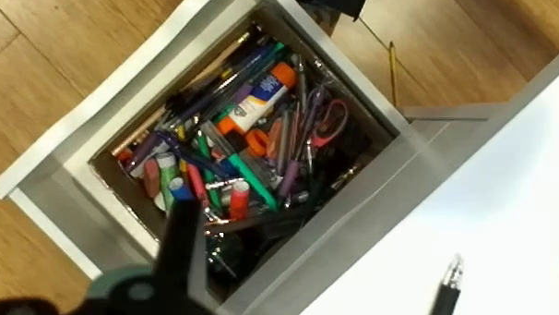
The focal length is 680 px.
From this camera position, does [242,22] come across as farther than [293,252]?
Yes

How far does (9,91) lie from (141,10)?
246 millimetres

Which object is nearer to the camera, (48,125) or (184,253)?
(184,253)

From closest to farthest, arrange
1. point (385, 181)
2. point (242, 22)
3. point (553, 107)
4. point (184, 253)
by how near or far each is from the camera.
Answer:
1. point (184, 253)
2. point (553, 107)
3. point (385, 181)
4. point (242, 22)

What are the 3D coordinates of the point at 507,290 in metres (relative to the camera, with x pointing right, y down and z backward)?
(0.124, 0.072, -0.373)

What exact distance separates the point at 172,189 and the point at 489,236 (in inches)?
15.08

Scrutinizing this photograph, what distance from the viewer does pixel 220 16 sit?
66.6 cm

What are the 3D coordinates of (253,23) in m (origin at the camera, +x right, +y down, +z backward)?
(-0.027, -0.137, -0.688)

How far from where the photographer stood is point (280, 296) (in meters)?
0.462

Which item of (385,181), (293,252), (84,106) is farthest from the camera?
(84,106)

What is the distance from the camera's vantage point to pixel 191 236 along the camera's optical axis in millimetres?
136

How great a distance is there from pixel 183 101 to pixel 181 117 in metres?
0.017

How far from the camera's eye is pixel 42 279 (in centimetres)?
108.5

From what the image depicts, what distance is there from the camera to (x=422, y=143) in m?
0.523

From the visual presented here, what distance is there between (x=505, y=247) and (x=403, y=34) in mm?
785

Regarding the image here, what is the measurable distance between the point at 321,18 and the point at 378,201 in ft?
2.131

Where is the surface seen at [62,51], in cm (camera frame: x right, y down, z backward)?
(-34.6, -16.9, -106.3)

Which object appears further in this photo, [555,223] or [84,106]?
[84,106]

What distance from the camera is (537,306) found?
37.5cm

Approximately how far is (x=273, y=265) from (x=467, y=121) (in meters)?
0.218

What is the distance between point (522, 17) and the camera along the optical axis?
112.2 cm

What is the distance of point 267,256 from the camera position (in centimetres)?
70.0

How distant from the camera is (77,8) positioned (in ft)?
3.479
